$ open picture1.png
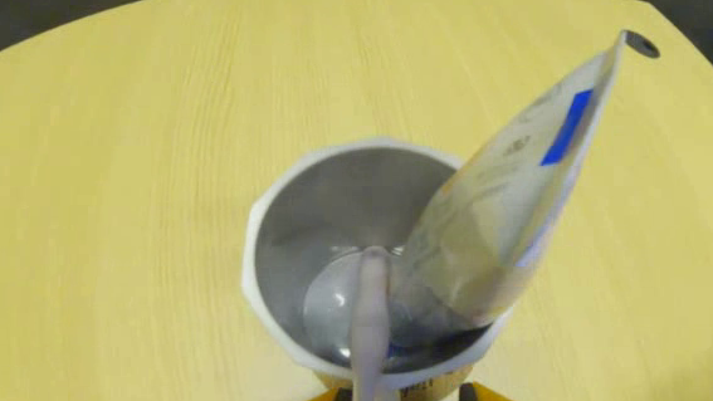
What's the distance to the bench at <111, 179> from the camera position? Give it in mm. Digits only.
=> 258
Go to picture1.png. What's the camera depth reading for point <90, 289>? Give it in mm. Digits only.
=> 216
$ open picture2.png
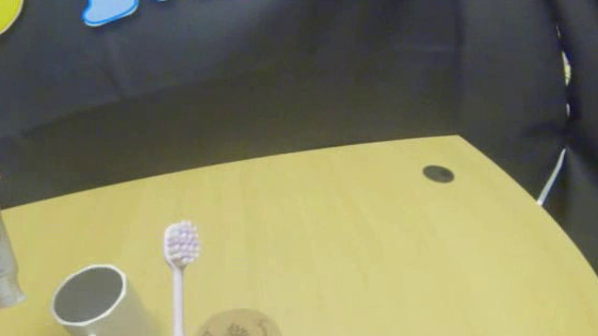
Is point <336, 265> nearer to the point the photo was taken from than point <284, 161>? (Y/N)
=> Y
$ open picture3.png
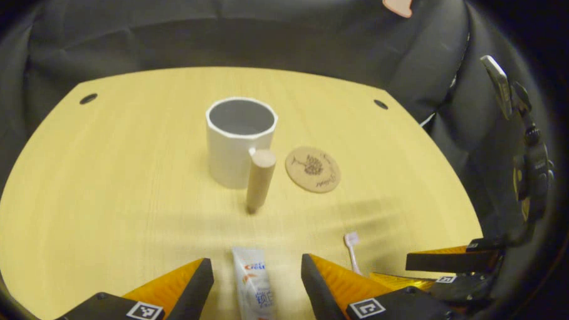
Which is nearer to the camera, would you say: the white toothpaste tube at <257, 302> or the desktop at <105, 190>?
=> white toothpaste tube
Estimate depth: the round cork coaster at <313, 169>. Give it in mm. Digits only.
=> 301
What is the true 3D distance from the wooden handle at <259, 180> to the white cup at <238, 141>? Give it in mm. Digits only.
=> 46
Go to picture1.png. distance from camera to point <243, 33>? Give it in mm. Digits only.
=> 340
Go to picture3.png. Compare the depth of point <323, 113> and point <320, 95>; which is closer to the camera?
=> point <323, 113>
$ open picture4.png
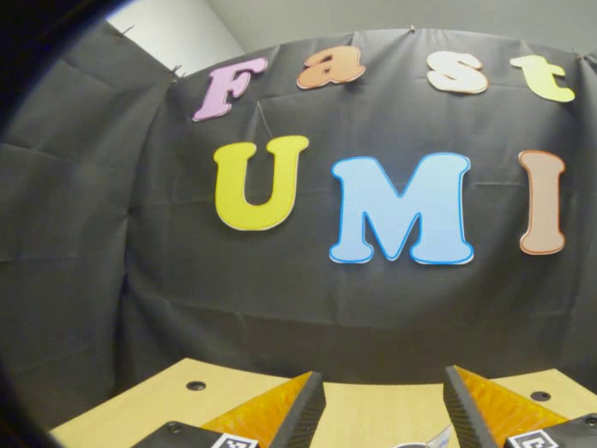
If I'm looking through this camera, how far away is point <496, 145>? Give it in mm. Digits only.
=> 588
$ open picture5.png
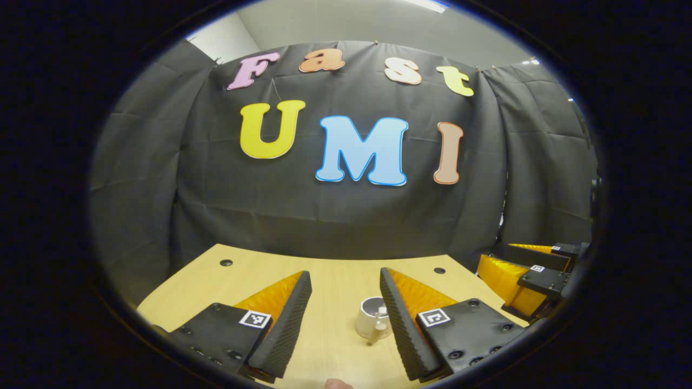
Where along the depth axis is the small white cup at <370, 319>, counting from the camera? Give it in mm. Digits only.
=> 299
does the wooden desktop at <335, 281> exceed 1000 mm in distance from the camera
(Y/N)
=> N
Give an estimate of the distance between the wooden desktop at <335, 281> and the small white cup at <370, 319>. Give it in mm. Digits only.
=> 294
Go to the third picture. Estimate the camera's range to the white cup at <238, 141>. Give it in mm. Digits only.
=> 182
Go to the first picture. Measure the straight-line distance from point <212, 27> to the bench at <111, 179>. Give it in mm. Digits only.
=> 199
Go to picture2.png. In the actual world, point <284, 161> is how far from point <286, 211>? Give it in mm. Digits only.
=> 171
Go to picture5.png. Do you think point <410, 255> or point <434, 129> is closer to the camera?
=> point <434, 129>
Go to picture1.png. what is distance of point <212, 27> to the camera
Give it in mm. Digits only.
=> 348
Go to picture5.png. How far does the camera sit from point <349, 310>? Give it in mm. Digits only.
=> 418
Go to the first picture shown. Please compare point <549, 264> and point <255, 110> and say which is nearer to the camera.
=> point <549, 264>
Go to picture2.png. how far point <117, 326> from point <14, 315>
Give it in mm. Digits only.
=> 246
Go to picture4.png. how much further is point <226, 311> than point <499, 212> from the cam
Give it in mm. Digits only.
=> 214
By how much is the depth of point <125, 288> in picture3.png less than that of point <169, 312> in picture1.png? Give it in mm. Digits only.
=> 97
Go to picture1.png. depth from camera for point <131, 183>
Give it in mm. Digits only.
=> 256
